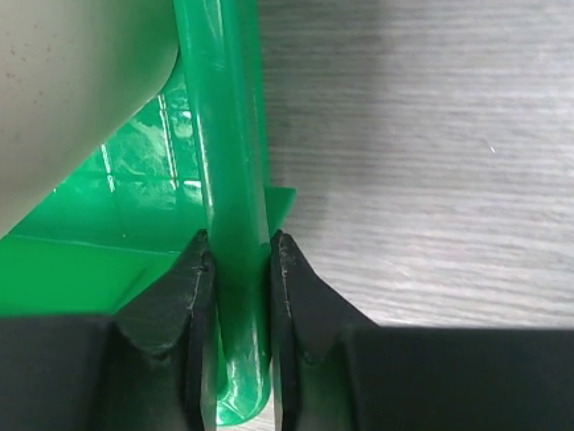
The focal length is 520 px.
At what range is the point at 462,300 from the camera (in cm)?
17.7

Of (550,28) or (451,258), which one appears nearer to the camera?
(550,28)

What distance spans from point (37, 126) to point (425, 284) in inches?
5.23

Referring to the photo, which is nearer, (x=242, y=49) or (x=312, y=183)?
(x=242, y=49)

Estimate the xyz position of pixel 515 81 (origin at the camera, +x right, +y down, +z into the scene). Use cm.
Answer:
(6.1, -3.6, 13.9)

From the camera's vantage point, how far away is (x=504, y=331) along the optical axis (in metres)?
0.036

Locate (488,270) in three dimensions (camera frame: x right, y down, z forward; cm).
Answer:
(6.4, 1.7, 16.9)

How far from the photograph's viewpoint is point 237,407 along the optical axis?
135 millimetres

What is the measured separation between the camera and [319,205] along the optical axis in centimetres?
17.4

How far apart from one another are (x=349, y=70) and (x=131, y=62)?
6.3 centimetres

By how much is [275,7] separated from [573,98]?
8.4cm

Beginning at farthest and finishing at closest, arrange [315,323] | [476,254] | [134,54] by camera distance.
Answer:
[476,254] > [134,54] > [315,323]

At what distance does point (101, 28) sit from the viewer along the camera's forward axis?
105mm

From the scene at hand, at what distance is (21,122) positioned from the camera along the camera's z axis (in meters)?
0.084

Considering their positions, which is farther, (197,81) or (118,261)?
(118,261)

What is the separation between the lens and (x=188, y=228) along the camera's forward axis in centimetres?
18.0

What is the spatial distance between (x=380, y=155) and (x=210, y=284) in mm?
77

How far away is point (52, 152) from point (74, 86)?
0.014m

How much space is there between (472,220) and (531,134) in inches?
1.22

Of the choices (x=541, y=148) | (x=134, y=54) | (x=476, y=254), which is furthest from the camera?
(x=476, y=254)

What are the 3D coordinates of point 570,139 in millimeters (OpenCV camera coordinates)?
(77, -21, 143)

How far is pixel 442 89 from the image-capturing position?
0.145 meters

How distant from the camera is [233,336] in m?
0.128
